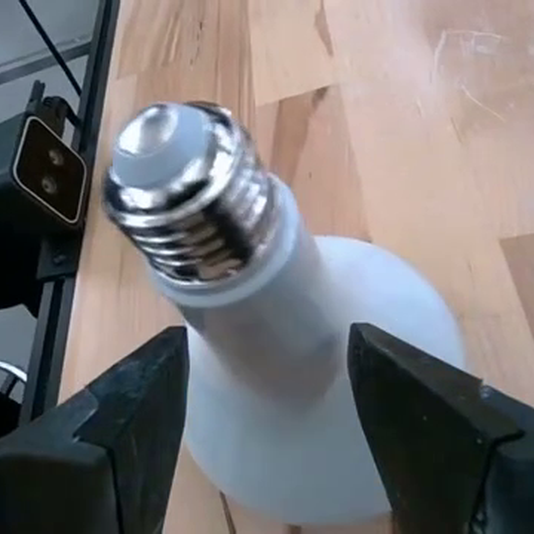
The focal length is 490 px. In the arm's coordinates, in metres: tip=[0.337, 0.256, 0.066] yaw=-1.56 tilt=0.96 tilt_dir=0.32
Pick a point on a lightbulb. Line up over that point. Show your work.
Lightbulb: pixel (267, 356)
Where the gripper would land: (276, 349)
Error right in the image ≈ -0.001 m
Error up in the image ≈ -0.002 m
Image right, in the arm's axes = (cos(yaw), sin(yaw)) = (cos(-1.56), sin(-1.56)) = (0.011, -1.000)
Image up, in the arm's axes = (-sin(yaw), cos(yaw)) = (1.000, 0.011)
Move = error right × image right + error up × image up = -0.001 × (0.011, -1.000) + (-0.002) × (1.000, 0.011) = (-0.002, 0.001) m
New position = tip + move = (0.337, 0.256) + (-0.002, 0.001) = (0.335, 0.257) m
Distance to move = √((-0.002)² + 0.001²) = 0.002 m
Lined up already (within 0.02 m)? 0.002 < 0.02, so yes
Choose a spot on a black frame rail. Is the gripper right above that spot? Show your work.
Black frame rail: pixel (48, 347)
Where the gripper would land: (276, 349)
Error right in the image ≈ -0.132 m
Error up in the image ≈ 0.042 m
Image right, in the arm's axes = (cos(yaw), sin(yaw)) = (cos(-1.56), sin(-1.56)) = (0.011, -1.000)
Image up, in the arm's axes = (-sin(yaw), cos(yaw)) = (1.000, 0.011)
Move = error right × image right + error up × image up = -0.132 × (0.011, -1.000) + 0.042 × (1.000, 0.011) = (0.041, 0.132) m
New position = tip + move = (0.337, 0.256) + (0.041, 0.132) = (0.378, 0.388) m
Distance to move = √(0.041² + 0.132²) = 0.138 m
Lined up (within 0.02 m)? 0.138 ≥ 0.02, so no
